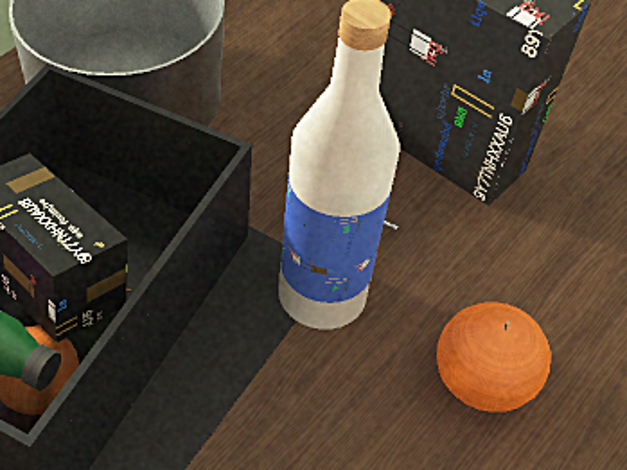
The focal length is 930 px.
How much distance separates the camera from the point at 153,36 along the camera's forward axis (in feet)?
3.262

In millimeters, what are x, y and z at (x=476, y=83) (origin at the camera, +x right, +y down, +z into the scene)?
(137, -128, 807)

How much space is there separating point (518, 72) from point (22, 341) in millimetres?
441

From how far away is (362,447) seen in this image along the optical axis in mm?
726

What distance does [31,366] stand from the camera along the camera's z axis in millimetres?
630

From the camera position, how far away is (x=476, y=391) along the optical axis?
71.1cm

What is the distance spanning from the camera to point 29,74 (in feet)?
2.755

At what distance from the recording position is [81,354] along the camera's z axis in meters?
0.750

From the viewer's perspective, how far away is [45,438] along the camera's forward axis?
23.31 inches

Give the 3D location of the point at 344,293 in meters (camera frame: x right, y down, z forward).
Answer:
(0.024, 0.046, 0.750)

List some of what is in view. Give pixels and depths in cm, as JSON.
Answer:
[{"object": "pot", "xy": [126, 11], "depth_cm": 97.9}, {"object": "box", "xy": [469, 56], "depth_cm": 79.4}]

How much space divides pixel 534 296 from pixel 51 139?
45.0 cm

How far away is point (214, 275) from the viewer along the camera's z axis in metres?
0.795
